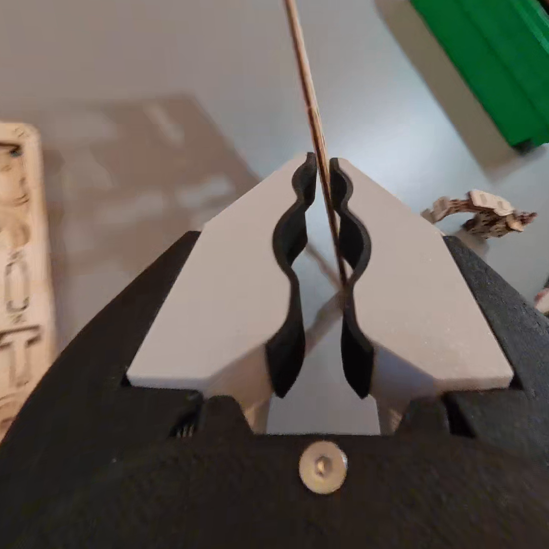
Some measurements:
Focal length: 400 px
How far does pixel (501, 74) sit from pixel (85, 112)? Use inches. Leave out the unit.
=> 19.4
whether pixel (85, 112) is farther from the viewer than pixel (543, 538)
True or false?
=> true
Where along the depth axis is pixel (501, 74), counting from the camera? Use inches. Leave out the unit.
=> 17.3
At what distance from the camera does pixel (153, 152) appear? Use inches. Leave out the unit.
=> 7.6
